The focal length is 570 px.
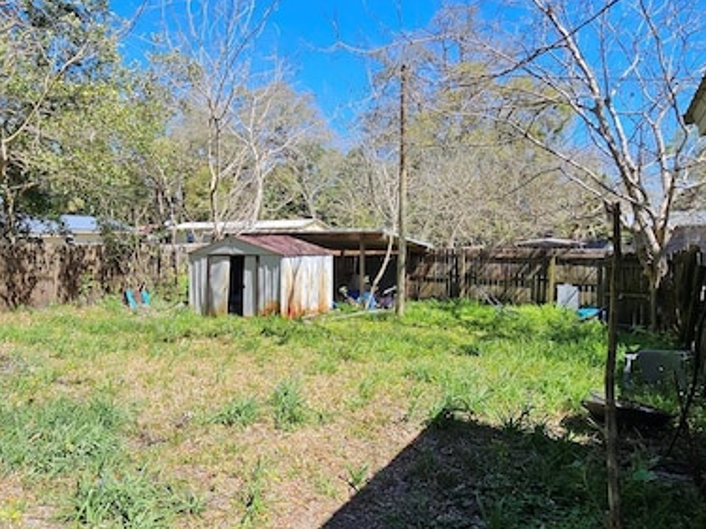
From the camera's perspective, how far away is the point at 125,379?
576 centimetres

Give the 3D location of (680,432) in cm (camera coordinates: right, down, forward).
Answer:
(220, 113, 406)

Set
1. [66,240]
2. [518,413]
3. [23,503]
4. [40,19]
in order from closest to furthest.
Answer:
[23,503] < [518,413] < [40,19] < [66,240]

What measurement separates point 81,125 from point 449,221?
12.7 m

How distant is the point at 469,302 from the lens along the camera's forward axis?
45.0ft

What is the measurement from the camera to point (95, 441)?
12.6ft

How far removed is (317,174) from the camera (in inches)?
1113

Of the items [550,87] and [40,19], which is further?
[40,19]

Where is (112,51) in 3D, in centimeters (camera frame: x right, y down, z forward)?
(-505, -445, 1141)

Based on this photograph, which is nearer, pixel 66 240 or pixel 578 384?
pixel 578 384

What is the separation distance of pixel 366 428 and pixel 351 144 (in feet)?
53.4

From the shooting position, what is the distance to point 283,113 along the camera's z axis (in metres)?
18.3

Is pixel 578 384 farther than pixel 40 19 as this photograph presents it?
No

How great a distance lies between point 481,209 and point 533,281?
6.34 metres

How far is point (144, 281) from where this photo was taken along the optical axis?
13.6 metres

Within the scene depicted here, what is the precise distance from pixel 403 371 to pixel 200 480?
3.26 m

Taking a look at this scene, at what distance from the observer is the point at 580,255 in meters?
13.0

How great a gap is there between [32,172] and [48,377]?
818 centimetres

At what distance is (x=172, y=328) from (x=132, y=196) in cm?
1218

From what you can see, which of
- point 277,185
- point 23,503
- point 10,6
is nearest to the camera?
point 23,503

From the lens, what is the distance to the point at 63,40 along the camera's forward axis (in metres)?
11.0

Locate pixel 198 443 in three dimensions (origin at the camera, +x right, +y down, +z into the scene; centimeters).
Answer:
(-115, 132, 410)

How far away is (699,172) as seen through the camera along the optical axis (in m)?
9.64
